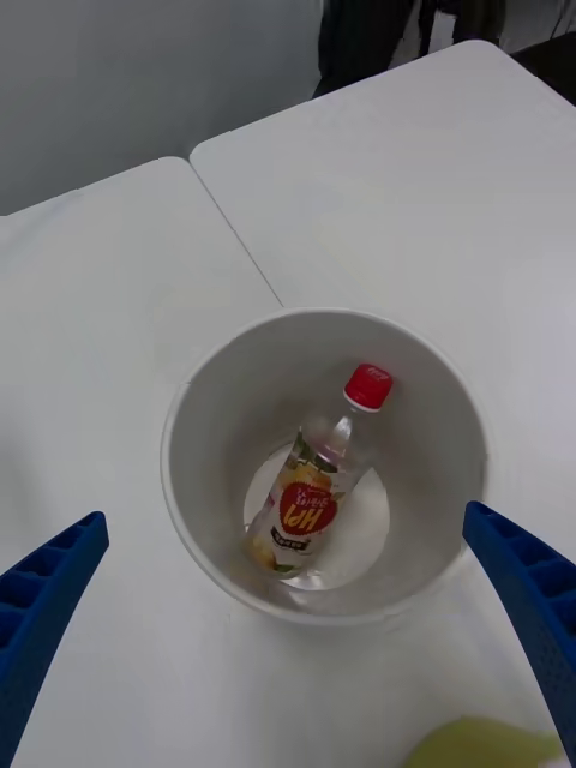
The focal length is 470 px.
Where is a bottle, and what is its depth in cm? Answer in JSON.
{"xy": [324, 460], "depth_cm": 37.2}
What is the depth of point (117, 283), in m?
0.64
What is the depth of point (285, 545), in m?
0.38
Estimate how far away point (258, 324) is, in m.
0.34
